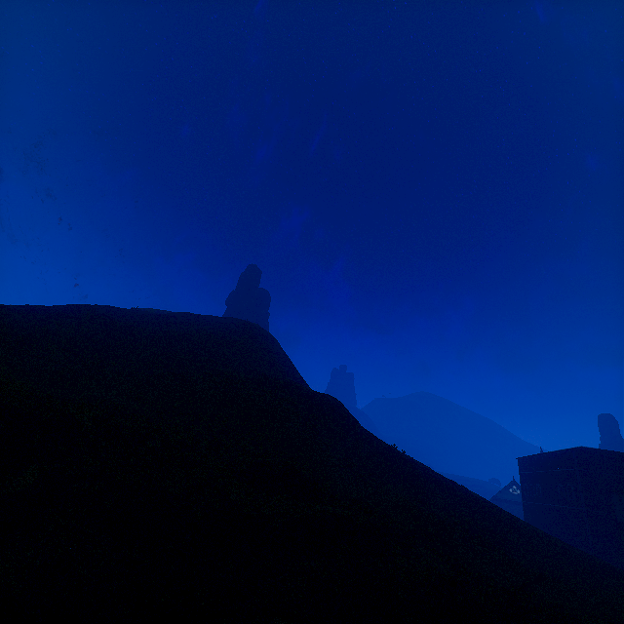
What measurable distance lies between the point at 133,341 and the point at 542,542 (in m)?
37.7

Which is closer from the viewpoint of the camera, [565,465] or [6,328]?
[6,328]

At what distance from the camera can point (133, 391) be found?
1969 cm

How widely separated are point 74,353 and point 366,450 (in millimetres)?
24875

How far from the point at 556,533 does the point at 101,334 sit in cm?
5670

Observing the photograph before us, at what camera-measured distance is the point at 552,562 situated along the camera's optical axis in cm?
2097

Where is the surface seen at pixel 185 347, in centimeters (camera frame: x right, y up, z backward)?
(-1299, -366, -3209)

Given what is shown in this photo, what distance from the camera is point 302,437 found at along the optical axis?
22281mm

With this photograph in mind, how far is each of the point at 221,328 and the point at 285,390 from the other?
64.3 feet

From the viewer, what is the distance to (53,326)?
27.8 meters

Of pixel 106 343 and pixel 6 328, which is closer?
pixel 6 328

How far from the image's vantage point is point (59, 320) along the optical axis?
30.0m

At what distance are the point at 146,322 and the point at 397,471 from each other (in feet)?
108

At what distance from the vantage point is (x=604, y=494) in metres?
34.6

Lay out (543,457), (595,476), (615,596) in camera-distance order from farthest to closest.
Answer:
1. (543,457)
2. (595,476)
3. (615,596)

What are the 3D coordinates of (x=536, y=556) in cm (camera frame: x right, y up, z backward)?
(1544, -1678, -2144)

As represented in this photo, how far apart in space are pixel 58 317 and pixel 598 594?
45.4 m

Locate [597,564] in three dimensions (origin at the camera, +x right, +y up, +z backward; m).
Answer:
(20.37, -18.00, -22.28)

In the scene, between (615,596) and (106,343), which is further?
(106,343)

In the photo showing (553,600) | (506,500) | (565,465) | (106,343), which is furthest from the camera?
(506,500)

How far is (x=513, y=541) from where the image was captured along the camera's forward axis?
22.9 meters

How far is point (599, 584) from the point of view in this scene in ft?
61.8

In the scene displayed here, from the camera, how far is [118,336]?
29500 mm
